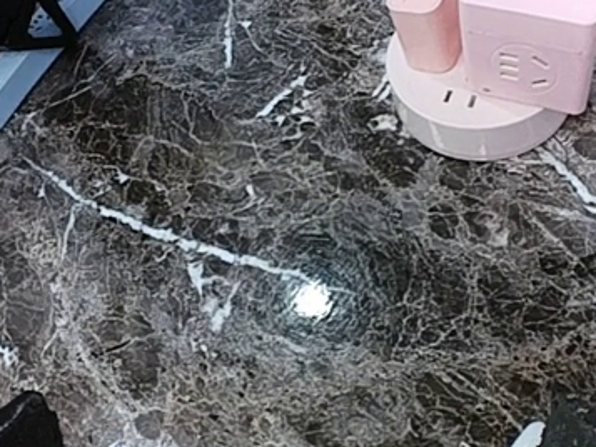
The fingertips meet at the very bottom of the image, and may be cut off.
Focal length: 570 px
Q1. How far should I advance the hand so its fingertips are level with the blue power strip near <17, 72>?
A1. Around 14.0 inches forward.

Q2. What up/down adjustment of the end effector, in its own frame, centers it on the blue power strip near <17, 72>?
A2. You'd move 1.8 inches down.

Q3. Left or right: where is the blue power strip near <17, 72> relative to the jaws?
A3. Left, that's it.

